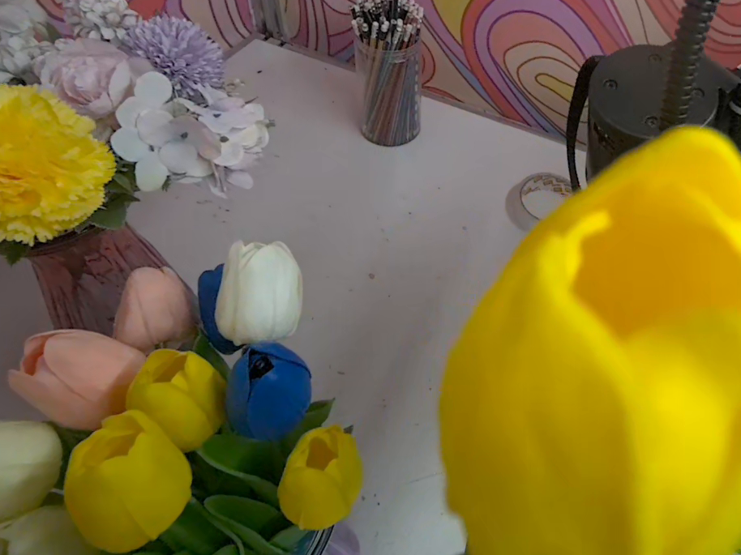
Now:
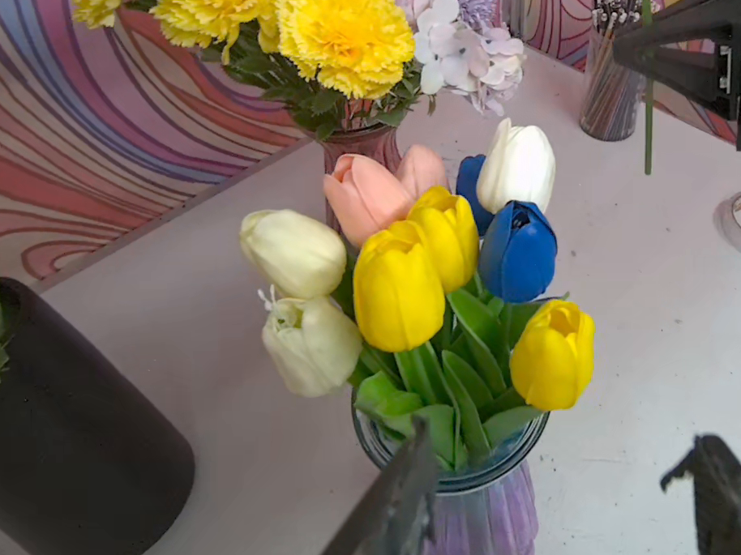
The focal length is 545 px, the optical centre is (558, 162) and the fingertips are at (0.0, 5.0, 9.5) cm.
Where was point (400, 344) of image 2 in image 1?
[139, 541]
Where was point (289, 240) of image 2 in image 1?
out of view
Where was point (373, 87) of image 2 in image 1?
[65, 225]
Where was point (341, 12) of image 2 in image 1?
out of view
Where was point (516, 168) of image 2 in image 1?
[255, 299]
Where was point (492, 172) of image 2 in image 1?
[229, 304]
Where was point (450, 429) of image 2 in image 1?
out of view
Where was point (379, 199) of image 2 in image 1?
[90, 375]
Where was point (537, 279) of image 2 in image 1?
[292, 411]
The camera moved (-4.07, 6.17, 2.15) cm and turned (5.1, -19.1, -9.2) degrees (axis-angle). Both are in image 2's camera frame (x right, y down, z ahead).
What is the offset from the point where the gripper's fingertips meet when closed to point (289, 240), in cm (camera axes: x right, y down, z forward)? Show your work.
Same point in image 1: out of view, so can't triangulate
Estimated depth ≈ 22.1 cm
Right of the camera ≈ -10.9 cm
Down from the camera ≈ 3.0 cm
Offset = (right, down, depth) − fingertips = (-10.9, 3.0, 22.1) − (0.0, 5.0, 9.5) = (-10.9, -2.0, 12.6) cm
Would closing now pinch that exact spot? no
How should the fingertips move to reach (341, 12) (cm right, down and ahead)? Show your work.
Same point in image 1: out of view, so can't triangulate
Estimated depth ≈ 28.7 cm
Right of the camera ≈ -11.5 cm
Down from the camera ≈ -7.4 cm
Offset = (right, down, depth) − fingertips = (-11.5, -7.4, 28.7) − (0.0, 5.0, 9.5) = (-11.5, -12.4, 19.2) cm
Would closing now pinch that exact spot? no
